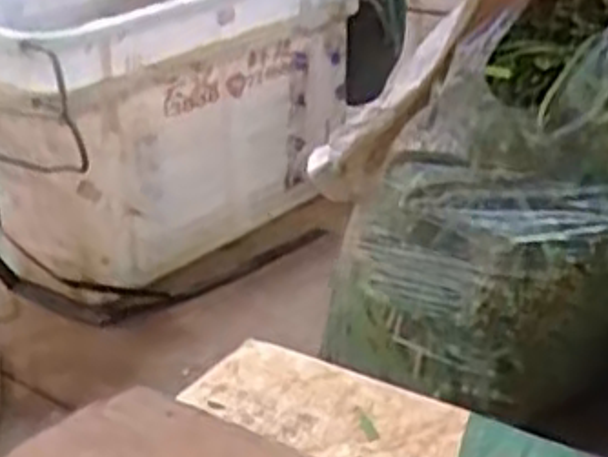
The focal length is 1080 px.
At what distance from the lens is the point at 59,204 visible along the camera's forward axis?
1470 mm

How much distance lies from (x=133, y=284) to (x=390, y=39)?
2.064ft

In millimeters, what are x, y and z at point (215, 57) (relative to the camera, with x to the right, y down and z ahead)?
(-125, -243, 1546)

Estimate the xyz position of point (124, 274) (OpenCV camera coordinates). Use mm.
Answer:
(-253, 64, 1541)

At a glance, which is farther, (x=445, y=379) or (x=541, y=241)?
(x=445, y=379)

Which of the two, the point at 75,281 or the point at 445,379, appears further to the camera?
the point at 75,281

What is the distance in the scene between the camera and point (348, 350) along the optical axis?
122.0 centimetres

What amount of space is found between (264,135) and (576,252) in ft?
2.546

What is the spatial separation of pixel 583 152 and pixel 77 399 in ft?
2.380

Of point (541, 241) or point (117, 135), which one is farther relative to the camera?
point (117, 135)

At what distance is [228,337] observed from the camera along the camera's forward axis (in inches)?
59.39

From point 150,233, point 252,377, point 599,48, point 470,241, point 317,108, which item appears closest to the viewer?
point 252,377

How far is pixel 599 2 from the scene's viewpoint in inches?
37.27

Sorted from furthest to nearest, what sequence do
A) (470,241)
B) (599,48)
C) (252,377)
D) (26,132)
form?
(26,132) → (470,241) → (599,48) → (252,377)

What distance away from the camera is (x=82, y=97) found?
137.6cm

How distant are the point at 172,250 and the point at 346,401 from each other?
3.114 feet

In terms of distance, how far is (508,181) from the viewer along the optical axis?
1.032m

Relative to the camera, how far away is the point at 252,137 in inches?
66.41

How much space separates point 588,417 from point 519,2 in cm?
48.4

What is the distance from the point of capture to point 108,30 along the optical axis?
4.525 ft

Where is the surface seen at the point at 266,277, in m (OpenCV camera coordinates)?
(-0.056, 0.074, 1.637)

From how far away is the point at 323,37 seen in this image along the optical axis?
1.720m

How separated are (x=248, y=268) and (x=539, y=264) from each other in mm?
734
